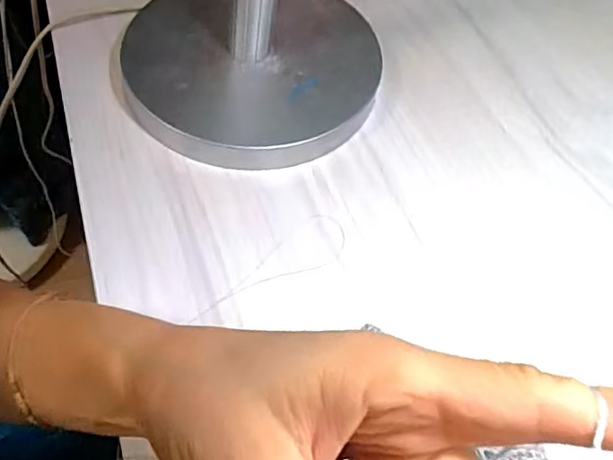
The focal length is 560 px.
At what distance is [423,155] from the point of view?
38.4 centimetres

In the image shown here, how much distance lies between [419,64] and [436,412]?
31.2 cm

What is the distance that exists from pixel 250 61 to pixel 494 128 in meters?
0.166

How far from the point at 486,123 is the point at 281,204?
15.4cm

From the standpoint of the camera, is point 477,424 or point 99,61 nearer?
point 477,424

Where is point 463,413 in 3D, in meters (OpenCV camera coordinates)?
(0.034, 0.042, 0.148)

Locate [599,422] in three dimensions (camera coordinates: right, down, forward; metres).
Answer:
(0.060, 0.040, 0.141)

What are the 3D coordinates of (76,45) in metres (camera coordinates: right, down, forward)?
(-0.178, -0.144, 0.396)

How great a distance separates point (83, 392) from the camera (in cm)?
20.2

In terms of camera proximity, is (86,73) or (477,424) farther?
(86,73)

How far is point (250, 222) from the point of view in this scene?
33.4cm

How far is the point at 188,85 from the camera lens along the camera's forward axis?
35.6cm

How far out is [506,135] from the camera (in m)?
0.394

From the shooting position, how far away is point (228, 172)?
1.140 ft

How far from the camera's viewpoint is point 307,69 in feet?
1.244

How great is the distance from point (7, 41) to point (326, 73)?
20.47 inches

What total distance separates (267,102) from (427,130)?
11.0 centimetres

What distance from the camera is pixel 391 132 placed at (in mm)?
386

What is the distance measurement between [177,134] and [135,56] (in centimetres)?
7.7

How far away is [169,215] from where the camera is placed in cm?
33.5
